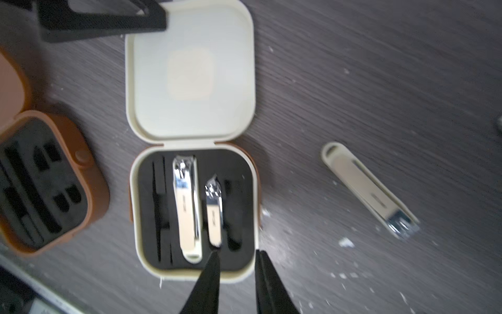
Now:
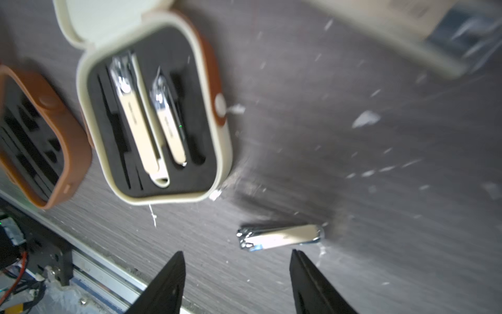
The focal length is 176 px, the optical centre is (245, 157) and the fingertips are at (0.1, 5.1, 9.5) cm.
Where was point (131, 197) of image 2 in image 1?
[158, 269]
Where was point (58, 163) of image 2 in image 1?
[68, 213]
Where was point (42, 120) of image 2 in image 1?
[65, 168]
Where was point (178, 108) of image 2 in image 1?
[223, 205]
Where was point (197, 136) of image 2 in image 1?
[236, 229]
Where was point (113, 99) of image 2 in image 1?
[163, 184]
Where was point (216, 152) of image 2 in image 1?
[255, 246]
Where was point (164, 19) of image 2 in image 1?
[233, 149]
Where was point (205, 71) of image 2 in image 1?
[257, 191]
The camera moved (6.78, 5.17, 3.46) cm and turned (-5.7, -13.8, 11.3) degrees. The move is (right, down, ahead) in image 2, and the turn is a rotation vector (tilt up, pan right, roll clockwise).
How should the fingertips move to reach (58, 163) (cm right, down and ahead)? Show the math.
Same point in image 1: (68, 213)
Lens distortion: small
Without the rotation = (68, 213) rotated by (5.7, 13.8, -11.3) degrees = (150, 210)
Parallax in x = 150 - 58 = 92 px
Pixels from centre = 150 - 245 = -95 px
Depth = (focal length · move right - pixels from centre · move ahead) / parallax = (176 · 6.78 - (-95) · 3.46) / 92 = (1193.28 - (-328.7)) / 92 = 1521.98 / 92 = 16.5 cm
Right of the camera = (x - centre x) · depth / focal length = (58 - 245) · 16.5 / 176 = -17.5 cm
Down from the camera = (y - centre y) · depth / focal length = (163 - 157) · 16.5 / 176 = 0.6 cm
From the fingertips = (right, down, depth) - fingertips = (-17.5, 0.6, 16.5) - (0.1, 5.1, 9.5) = (-17.6, -4.5, 7.0) cm
Between the fingers? no
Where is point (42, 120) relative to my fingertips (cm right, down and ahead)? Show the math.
Same point in image 1: (65, 168)
Lens distortion: small
Without the rotation = (65, 168) rotated by (5.7, 13.8, -11.3) degrees = (139, 175)
Parallax in x = 139 - 42 = 97 px
Pixels from centre = 139 - 245 = -106 px
Depth = (focal length · move right - pixels from centre · move ahead) / parallax = (176 · 6.78 - (-106) · 3.46) / 97 = (1193.28 - (-366.76)) / 97 = 1560.04 / 97 = 16.1 cm
Right of the camera ≈ -18.6 cm
Down from the camera ≈ -3.2 cm
From the fingertips = (right, down, depth) - fingertips = (-18.6, -3.2, 16.1) - (0.1, 5.1, 9.5) = (-18.7, -8.3, 6.6) cm
Between the fingers? no
